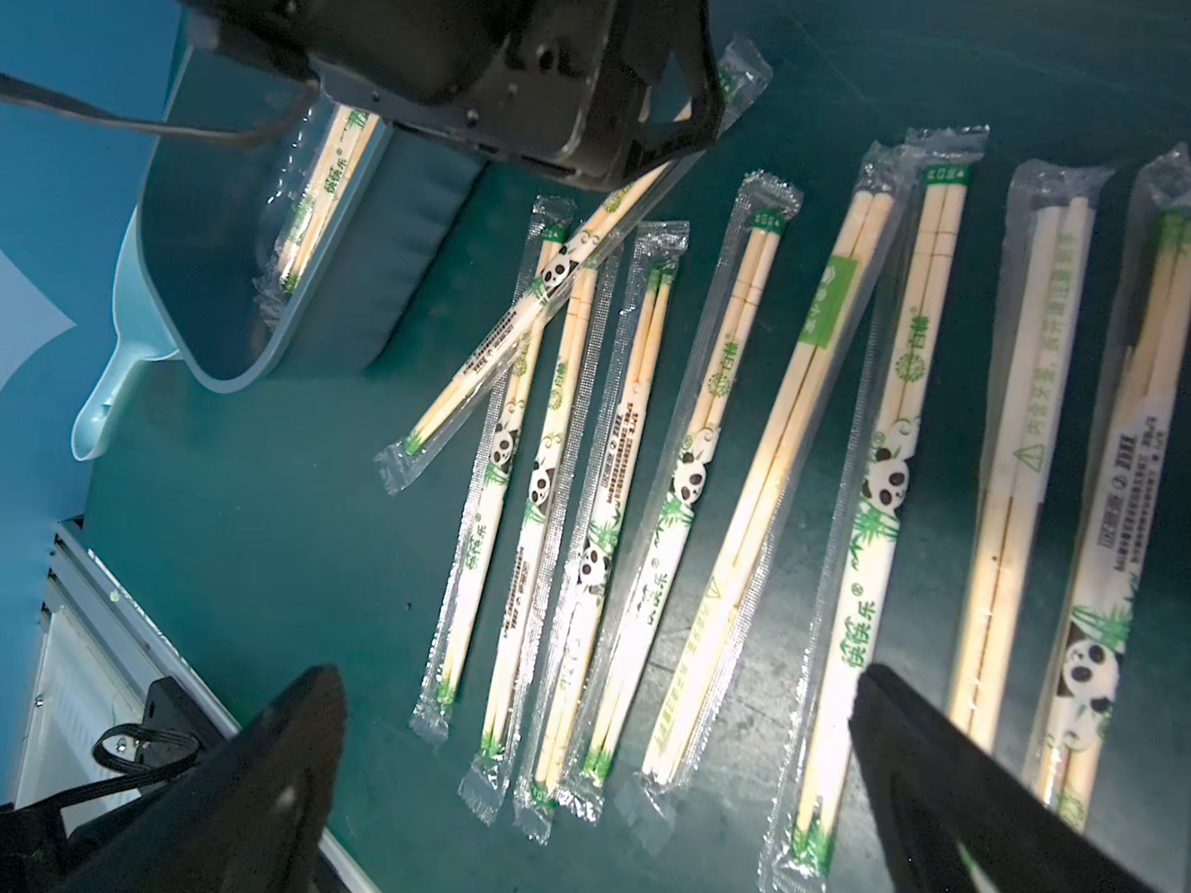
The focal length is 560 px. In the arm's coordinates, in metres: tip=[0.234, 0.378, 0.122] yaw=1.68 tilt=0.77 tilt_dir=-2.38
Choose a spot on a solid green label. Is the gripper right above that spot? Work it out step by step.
Solid green label: pixel (832, 290)
Going straight down, the gripper lands at: (752, 600)
Error right in the image ≈ 0.029 m
Error up in the image ≈ 0.093 m
Image right, in the arm's axes = (cos(yaw), sin(yaw)) = (cos(1.68), sin(1.68)) = (-0.109, 0.994)
Image up, in the arm's axes = (-sin(yaw), cos(yaw)) = (-0.994, -0.109)
Move = error right × image right + error up × image up = 0.029 × (-0.109, 0.994) + 0.093 × (-0.994, -0.109) = (-0.096, 0.019) m
Target = tip + move = (0.234, 0.378) + (-0.096, 0.019) = (0.138, 0.397) m
Length of the move = √((-0.096)² + 0.019²) = 0.098 m
Lined up (within 0.02 m)? 0.098 ≥ 0.02, so no
